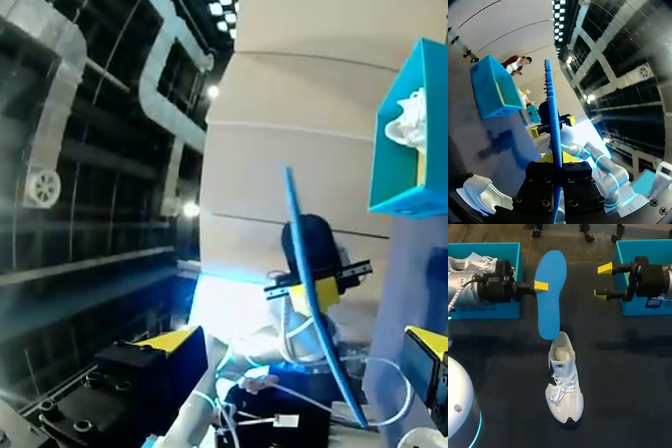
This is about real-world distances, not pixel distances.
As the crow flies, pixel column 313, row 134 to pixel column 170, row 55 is 4.29 m.
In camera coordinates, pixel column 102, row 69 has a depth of 3.56 m.
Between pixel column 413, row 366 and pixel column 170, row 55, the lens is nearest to pixel column 413, row 366.
